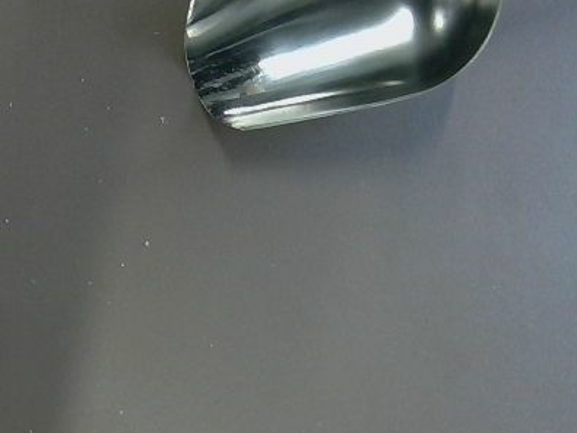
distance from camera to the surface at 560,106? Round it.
37 cm
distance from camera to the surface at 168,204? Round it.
34 cm
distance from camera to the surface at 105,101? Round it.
34 cm
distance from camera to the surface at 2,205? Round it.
33 cm
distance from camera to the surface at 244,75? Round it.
33 cm
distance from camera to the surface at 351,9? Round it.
33 cm
